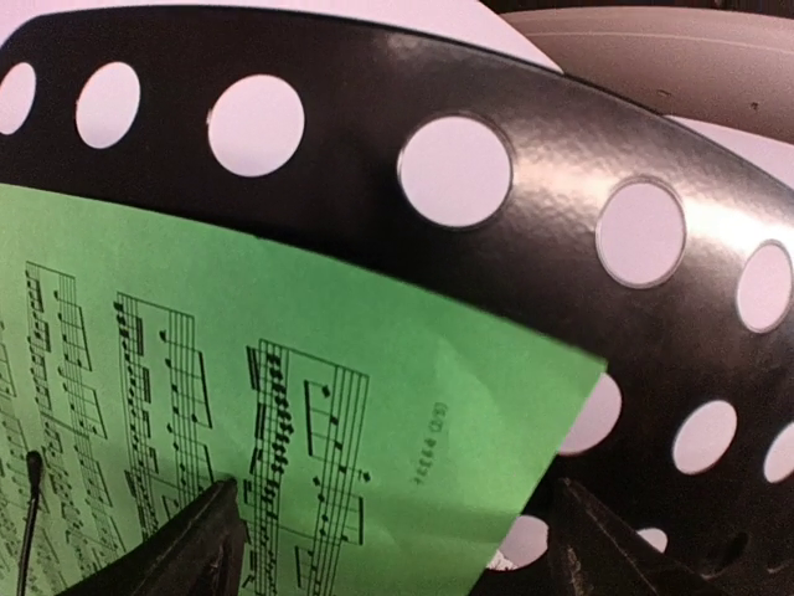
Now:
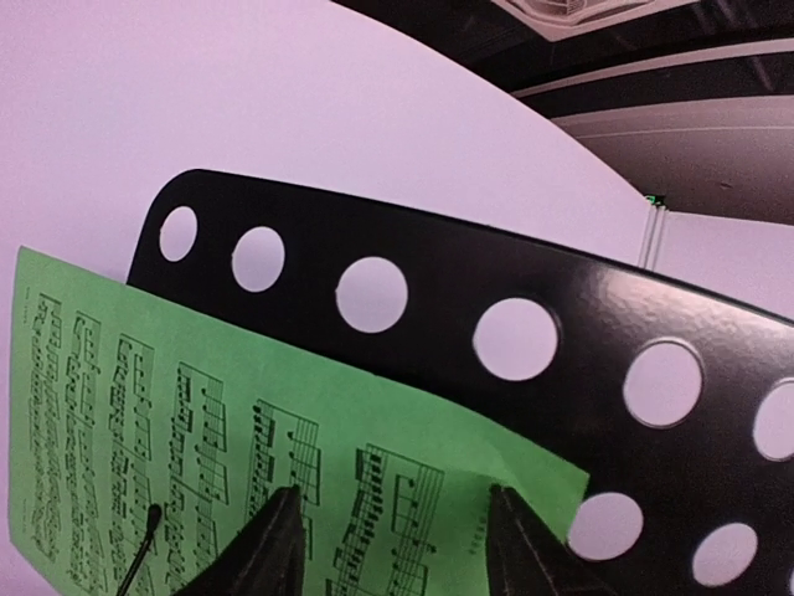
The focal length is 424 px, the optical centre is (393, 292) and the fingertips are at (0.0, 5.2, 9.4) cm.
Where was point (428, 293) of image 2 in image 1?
[332, 113]
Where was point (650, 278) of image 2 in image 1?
[618, 101]
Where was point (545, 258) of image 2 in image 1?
[485, 69]
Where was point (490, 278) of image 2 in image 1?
[415, 90]
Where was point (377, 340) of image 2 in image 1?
[265, 186]
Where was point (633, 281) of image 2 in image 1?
[599, 102]
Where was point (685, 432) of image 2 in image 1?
[671, 294]
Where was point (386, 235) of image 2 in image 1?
[269, 45]
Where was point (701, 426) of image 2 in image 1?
[687, 287]
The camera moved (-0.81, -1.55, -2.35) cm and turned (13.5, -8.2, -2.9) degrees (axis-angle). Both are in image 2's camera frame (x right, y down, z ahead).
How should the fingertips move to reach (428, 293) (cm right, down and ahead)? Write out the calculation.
Same point in image 1: (332, 113)
Lens distortion: too large to triangulate
Depth by eye: about 11.1 cm
Right of the camera = (x - centre x) * depth / focal length = (428 - 393) * 11.1 / 424 = 0.9 cm
Down from the camera = (y - centre y) * depth / focal length = (293 - 292) * 11.1 / 424 = 0.0 cm
Offset = (right, down, depth) - fingertips = (0.9, 0.0, 11.1) - (0.0, 5.2, 9.4) = (0.9, -5.2, 1.7) cm
Between the fingers? no
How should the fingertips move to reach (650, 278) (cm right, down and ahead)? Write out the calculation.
Same point in image 1: (618, 101)
Lens distortion: too large to triangulate
Depth by eye: about 9.5 cm
Right of the camera: about 6.6 cm
Down from the camera: about -0.4 cm
Offset = (right, down, depth) - fingertips = (6.6, -0.4, 9.5) - (0.0, 5.2, 9.4) = (6.6, -5.6, 0.1) cm
Between the fingers? no
